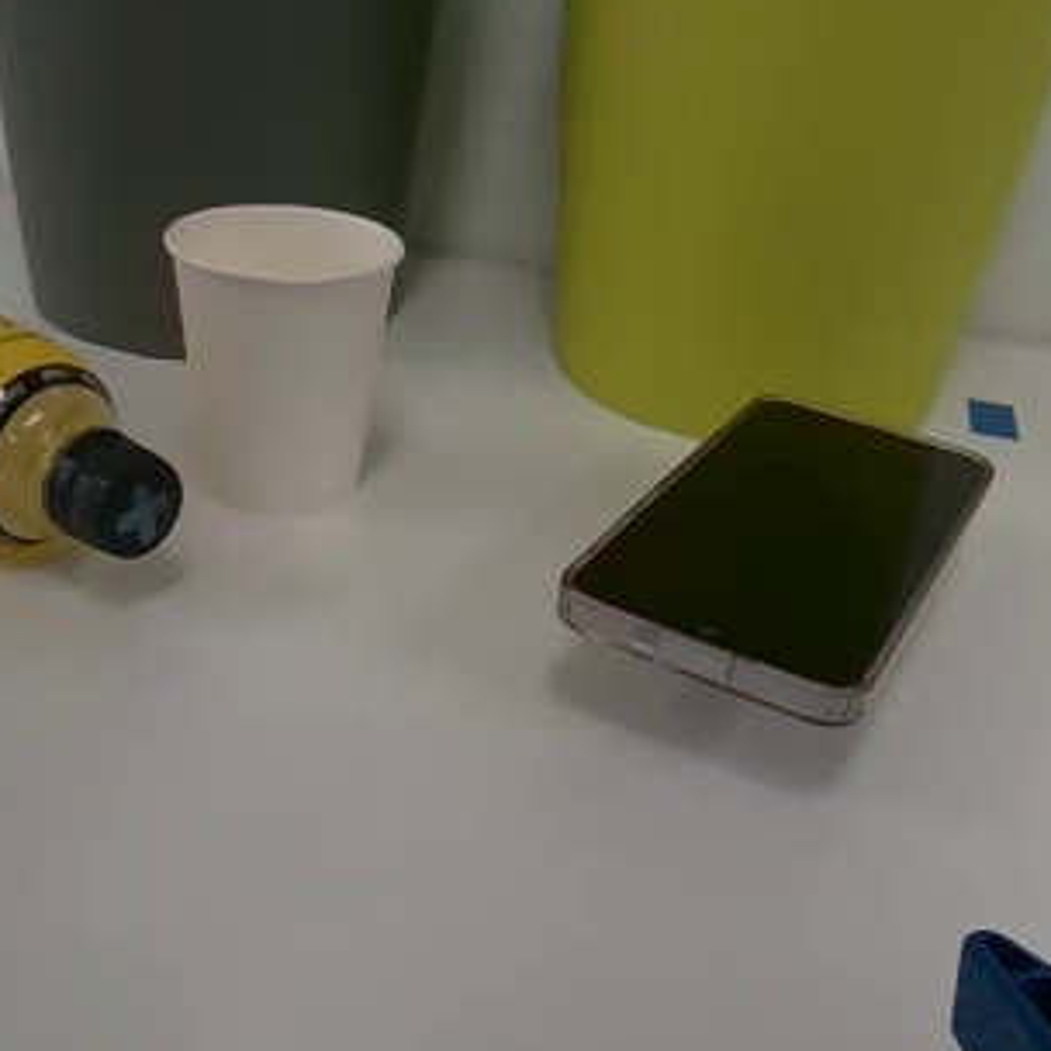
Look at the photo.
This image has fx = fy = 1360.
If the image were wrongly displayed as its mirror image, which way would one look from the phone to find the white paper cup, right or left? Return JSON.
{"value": "right"}

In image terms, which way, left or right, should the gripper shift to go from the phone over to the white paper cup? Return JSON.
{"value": "left"}

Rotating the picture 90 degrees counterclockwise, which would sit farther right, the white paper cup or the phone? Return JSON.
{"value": "the phone"}

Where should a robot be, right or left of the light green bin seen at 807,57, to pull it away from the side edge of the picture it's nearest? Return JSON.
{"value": "left"}

